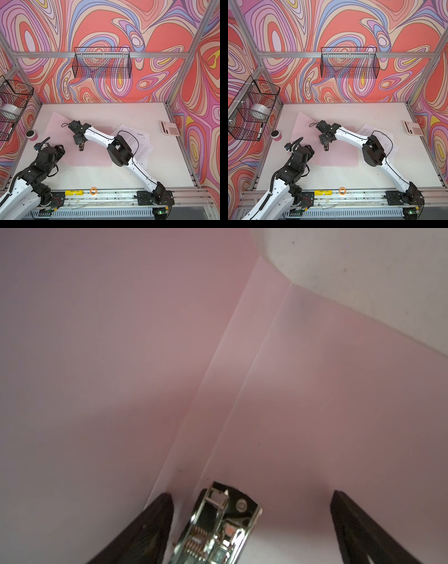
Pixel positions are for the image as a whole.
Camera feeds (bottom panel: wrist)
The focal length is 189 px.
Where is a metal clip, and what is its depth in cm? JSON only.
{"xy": [221, 528], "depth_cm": 9.3}
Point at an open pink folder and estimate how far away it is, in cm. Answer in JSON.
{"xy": [354, 402], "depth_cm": 9.7}
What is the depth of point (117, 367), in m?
0.093
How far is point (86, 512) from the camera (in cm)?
9.7
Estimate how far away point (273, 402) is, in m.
0.097
